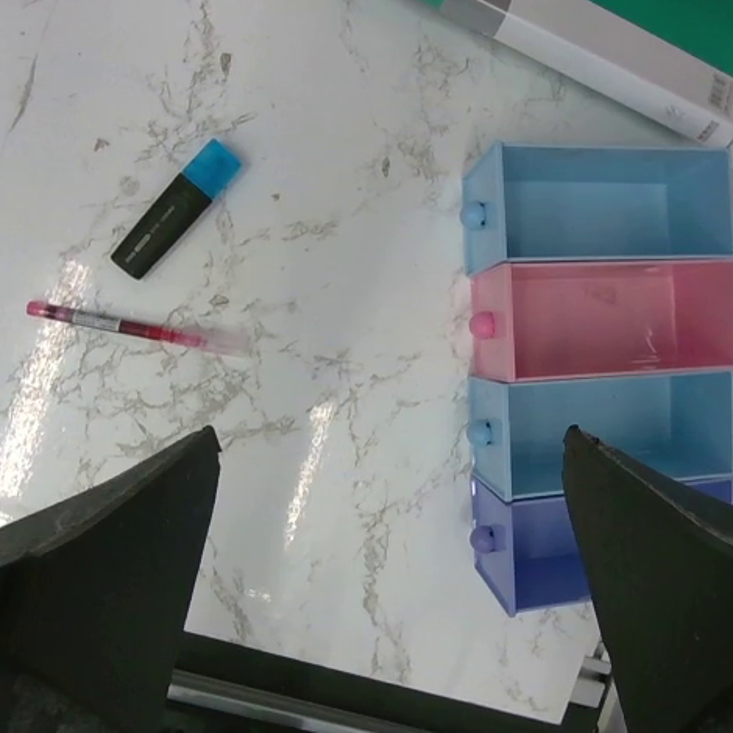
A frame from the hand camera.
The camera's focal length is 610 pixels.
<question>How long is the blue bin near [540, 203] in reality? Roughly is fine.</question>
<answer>18 cm</answer>
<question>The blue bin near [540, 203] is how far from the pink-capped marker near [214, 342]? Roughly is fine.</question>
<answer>26 cm</answer>
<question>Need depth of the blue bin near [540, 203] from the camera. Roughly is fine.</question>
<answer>45 cm</answer>
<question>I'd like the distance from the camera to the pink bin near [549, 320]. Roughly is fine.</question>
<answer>46 cm</answer>
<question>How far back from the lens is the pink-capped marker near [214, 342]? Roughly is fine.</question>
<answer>42 cm</answer>
